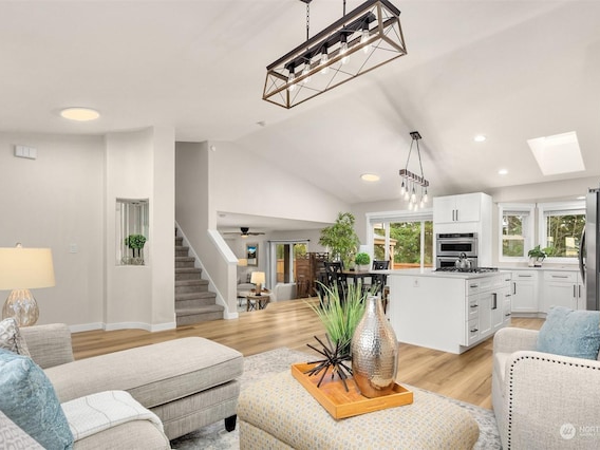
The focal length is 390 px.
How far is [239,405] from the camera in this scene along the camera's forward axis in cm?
181

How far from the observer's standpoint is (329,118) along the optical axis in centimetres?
541

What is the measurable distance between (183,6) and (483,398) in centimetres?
345

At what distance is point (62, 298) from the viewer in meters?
4.91

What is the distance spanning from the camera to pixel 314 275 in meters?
9.56

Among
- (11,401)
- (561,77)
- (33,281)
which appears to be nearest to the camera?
(11,401)

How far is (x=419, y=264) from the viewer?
8.05m

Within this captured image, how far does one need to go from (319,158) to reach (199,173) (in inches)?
81.1

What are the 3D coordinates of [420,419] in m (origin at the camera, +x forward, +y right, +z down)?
(1.46, 0.46, 0.74)

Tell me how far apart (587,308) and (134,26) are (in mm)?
3852

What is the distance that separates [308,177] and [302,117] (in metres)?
2.25

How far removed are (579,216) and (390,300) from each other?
4.18 m

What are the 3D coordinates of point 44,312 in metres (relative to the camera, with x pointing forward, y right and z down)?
(4.77, -3.15, 1.08)

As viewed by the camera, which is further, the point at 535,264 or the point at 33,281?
the point at 535,264

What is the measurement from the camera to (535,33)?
3302mm

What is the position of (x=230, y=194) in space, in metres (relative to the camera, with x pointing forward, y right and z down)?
(6.48, -1.16, -0.50)

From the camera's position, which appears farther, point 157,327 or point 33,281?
point 157,327

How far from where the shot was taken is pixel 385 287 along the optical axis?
610 centimetres

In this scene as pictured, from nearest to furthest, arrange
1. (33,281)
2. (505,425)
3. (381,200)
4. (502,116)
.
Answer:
1. (505,425)
2. (33,281)
3. (502,116)
4. (381,200)

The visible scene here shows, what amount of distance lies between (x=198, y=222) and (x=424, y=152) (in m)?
3.80

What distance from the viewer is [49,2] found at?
91.8 inches

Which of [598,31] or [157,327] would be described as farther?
[157,327]

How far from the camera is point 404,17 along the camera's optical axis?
2.91 metres
